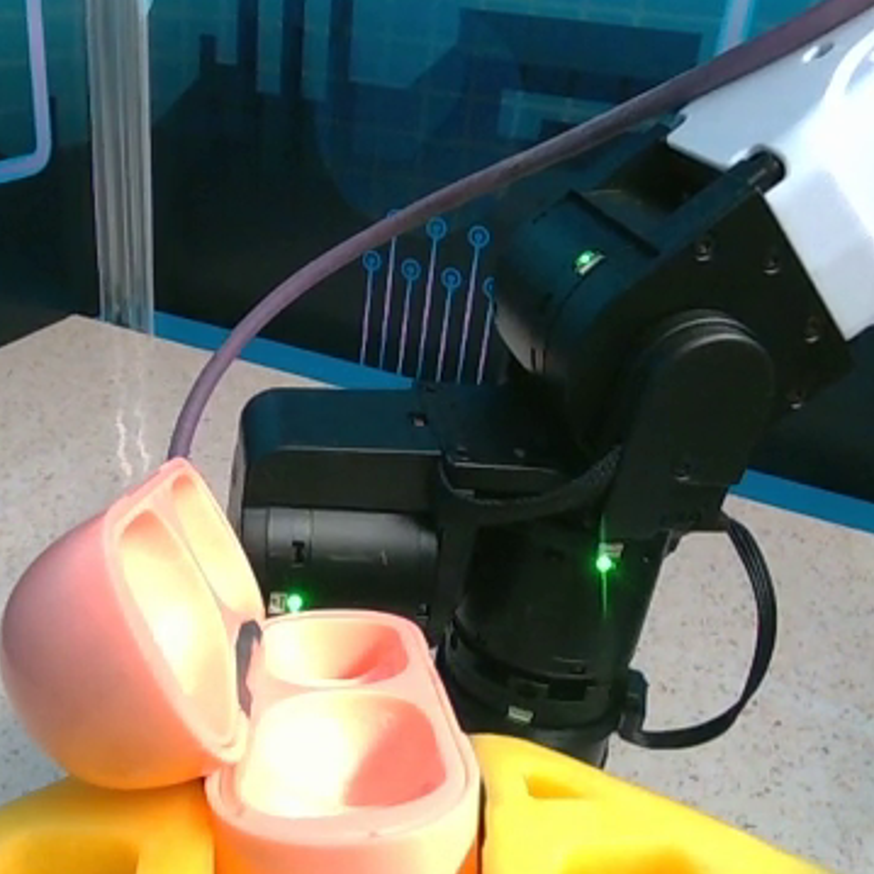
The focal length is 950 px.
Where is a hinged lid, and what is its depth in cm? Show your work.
Position in the image: (108, 641)
Opposite edges: (74, 529), (207, 773)
Size in the image = sqrt((207 - 74)^2 + (773 - 529)^2) = 278 px
Real size: about 2.0 cm
Distance from the camera = focal length * real size / size in the image = 950 * 2.0 / 278 = 6.8 cm
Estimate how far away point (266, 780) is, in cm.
7.7
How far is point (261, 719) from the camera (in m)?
0.082
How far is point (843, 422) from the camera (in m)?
0.683
